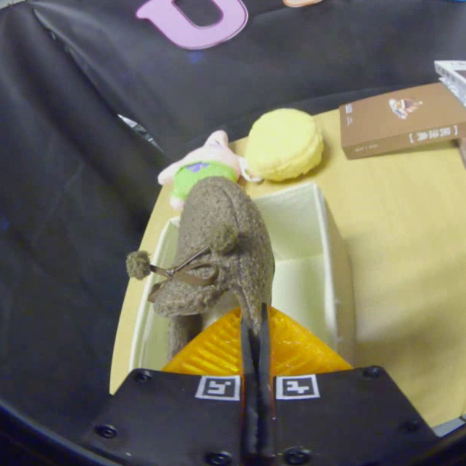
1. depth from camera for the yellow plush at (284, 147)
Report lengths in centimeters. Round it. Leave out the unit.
44
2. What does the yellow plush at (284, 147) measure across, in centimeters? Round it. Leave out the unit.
15
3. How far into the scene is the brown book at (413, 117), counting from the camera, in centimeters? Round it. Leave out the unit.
37
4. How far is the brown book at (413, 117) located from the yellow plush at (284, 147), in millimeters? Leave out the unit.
264
